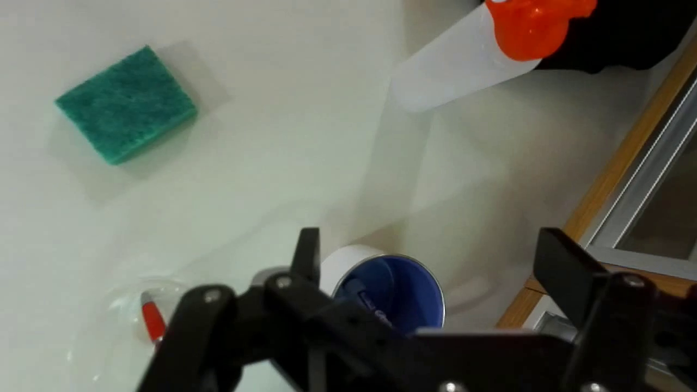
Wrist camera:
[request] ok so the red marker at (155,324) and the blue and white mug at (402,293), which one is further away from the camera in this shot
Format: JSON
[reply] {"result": "blue and white mug"}
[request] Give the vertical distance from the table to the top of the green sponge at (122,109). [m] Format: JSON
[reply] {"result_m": 0.022}
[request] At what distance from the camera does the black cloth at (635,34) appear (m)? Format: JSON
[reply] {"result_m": 0.409}
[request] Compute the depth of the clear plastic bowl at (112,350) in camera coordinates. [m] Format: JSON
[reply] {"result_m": 0.333}
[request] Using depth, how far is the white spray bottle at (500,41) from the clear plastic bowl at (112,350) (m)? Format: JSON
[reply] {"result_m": 0.377}
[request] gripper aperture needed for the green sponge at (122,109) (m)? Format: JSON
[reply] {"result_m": 0.080}
